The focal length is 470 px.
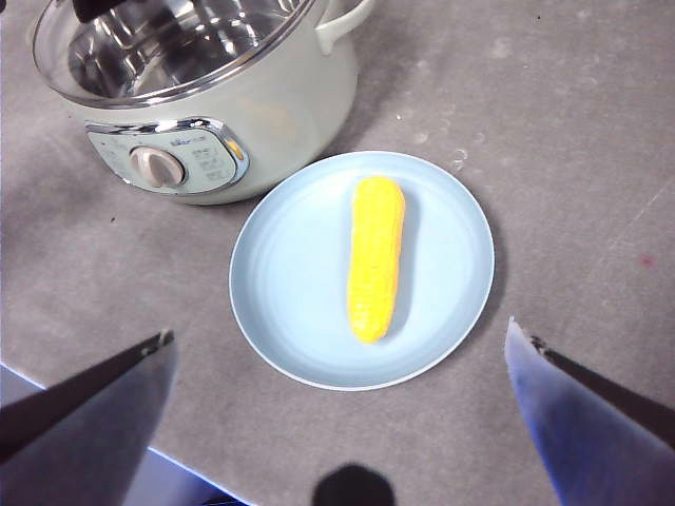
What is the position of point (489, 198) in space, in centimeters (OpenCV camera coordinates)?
(11.6, -4.3, 38.4)

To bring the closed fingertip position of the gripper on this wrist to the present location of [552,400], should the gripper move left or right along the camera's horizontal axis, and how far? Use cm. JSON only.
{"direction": "right", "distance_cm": 4.7}

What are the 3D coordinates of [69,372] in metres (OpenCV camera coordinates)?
(-0.223, 0.098, 0.385)

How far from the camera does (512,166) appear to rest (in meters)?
0.40

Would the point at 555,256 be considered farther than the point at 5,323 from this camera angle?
No

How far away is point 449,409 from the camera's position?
31.2 centimetres

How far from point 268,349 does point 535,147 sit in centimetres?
27.2

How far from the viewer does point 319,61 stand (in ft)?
1.18

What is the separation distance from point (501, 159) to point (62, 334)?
0.40 m

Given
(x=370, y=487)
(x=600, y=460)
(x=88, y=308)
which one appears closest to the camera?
(x=600, y=460)

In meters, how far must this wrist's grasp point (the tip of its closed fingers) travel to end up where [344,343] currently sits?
0.21

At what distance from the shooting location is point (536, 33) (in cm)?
46.2

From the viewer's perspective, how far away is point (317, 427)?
0.32 metres

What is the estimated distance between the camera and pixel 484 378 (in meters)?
0.32

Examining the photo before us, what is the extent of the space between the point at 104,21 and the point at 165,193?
0.18 metres

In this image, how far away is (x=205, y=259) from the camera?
16.26 inches

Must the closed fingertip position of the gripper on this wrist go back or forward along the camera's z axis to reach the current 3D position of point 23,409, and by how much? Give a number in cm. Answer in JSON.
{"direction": "back", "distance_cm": 4.9}

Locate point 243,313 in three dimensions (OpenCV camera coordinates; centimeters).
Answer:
(-7.7, 4.7, 35.5)

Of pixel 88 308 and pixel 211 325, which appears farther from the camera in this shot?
pixel 88 308

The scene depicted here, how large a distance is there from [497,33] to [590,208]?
21.8cm

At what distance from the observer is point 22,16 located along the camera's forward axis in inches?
27.39

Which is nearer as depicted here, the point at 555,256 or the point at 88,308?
the point at 555,256

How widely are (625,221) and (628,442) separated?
0.31 metres

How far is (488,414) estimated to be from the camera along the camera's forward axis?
306mm

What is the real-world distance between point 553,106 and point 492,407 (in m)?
0.27

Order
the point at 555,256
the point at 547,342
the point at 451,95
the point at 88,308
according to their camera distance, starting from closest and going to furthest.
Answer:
the point at 547,342
the point at 555,256
the point at 88,308
the point at 451,95

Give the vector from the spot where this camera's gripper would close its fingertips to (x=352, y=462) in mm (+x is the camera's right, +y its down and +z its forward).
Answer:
(4, 111, 175)
